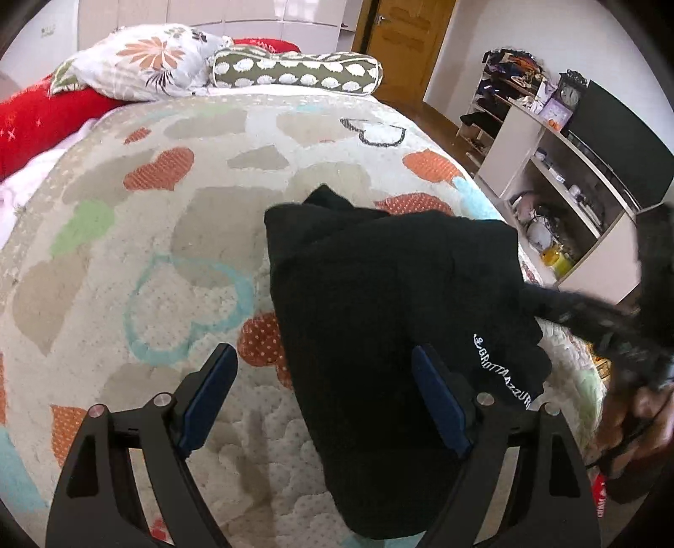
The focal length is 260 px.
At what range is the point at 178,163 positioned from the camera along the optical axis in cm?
24.7

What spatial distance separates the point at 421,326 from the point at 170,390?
147 millimetres

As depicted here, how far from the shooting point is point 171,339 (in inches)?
5.56

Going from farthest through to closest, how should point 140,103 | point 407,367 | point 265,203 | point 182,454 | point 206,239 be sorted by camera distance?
point 140,103
point 265,203
point 206,239
point 407,367
point 182,454

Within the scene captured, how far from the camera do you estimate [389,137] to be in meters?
0.355

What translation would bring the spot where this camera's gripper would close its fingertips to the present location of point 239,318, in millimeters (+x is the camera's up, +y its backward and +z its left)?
(8, -29, 54)

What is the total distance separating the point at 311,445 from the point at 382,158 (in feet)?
1.023

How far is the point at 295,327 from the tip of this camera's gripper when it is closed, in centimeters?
1.7

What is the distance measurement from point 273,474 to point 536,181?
1.775 meters

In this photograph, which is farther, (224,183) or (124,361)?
(224,183)

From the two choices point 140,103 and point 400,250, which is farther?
point 140,103

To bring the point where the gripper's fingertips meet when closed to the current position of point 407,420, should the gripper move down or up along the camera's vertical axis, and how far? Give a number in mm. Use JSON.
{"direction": "down", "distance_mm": 32}

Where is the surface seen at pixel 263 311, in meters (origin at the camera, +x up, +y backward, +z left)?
(-0.023, -0.165, 0.039)

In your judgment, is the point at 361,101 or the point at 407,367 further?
the point at 361,101

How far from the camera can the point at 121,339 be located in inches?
5.19

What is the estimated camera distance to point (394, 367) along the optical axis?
0.383 ft

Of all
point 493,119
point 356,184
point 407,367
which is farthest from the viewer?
point 493,119

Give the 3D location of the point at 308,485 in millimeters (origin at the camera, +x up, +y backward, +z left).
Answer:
(-112, -105, 8)

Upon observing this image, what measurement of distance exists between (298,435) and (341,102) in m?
0.558

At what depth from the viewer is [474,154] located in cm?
172.8

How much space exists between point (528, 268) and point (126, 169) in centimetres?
51.9

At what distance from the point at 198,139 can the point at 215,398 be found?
0.322m

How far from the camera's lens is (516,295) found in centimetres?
14.4

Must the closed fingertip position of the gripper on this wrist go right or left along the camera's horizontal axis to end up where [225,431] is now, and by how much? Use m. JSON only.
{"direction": "left", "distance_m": 0.054}

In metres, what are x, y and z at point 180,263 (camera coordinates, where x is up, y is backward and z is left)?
(0.009, -0.174, 0.108)

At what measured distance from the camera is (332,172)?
265mm

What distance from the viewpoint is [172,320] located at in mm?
149
